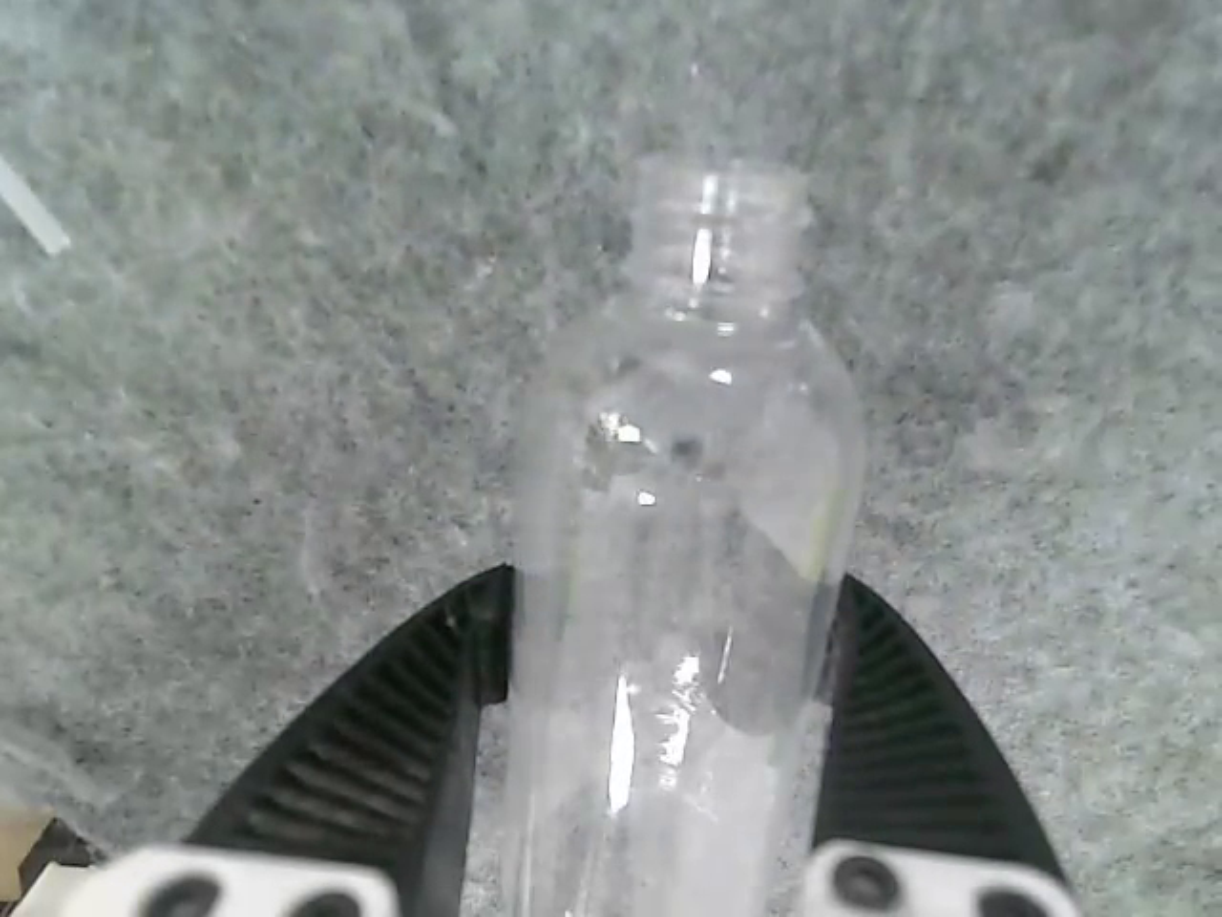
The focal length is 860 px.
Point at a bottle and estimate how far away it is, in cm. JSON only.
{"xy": [694, 449], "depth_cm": 13.4}
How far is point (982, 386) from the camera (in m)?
0.146
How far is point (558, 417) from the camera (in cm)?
13.6
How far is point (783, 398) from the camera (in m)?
0.133
